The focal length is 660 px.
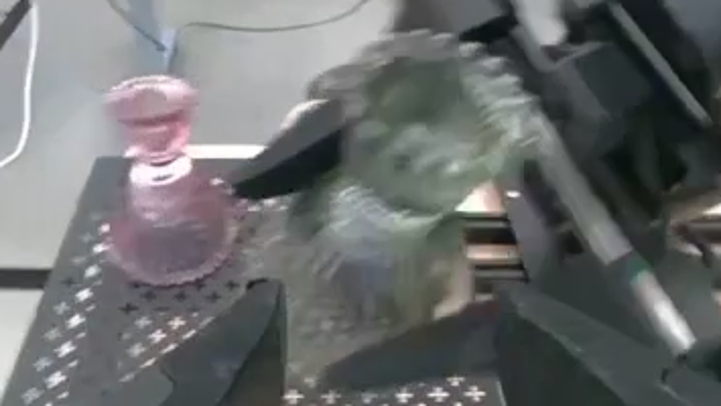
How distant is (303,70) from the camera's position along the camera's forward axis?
240.4cm

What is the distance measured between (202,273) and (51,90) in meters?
2.103

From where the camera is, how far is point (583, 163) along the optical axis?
0.530 ft

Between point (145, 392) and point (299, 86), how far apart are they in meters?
2.299

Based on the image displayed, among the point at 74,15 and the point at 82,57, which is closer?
the point at 82,57

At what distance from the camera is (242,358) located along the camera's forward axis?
0.075 metres

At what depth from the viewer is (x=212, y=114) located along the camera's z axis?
2147 millimetres

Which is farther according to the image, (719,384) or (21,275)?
(21,275)

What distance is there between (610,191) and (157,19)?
2.283 metres

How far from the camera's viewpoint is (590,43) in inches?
6.46

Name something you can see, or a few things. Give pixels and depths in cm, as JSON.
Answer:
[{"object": "pink holder", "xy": [163, 206], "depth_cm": 31.7}]

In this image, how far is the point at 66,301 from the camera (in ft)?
1.027

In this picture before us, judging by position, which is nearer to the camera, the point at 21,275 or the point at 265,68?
the point at 21,275

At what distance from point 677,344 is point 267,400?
9.0 cm

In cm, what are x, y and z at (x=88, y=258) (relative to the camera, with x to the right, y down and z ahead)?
(-14.1, 2.9, 33.4)

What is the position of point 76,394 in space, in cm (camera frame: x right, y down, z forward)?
(-12.1, 8.1, 27.3)

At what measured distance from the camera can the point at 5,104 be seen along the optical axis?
2.081 m

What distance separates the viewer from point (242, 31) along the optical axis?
2.608 meters
